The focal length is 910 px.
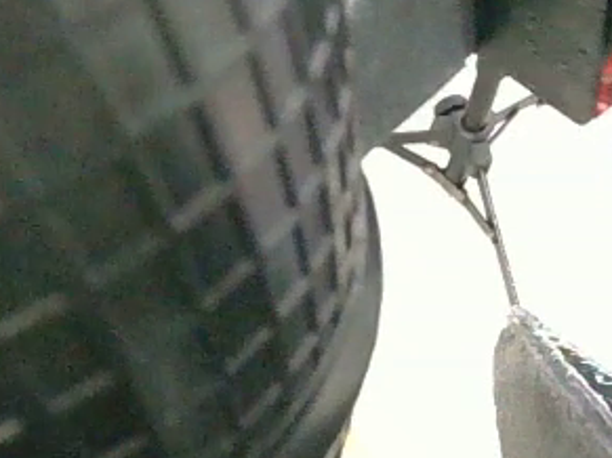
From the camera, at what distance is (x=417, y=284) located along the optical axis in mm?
537

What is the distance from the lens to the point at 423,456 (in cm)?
48.5

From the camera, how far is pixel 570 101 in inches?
8.56

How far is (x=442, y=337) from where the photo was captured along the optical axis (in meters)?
0.520

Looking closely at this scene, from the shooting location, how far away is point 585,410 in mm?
96

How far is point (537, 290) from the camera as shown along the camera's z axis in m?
0.539

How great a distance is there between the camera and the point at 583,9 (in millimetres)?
191

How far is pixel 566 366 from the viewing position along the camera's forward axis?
11.1 centimetres

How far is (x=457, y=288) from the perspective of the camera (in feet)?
1.760
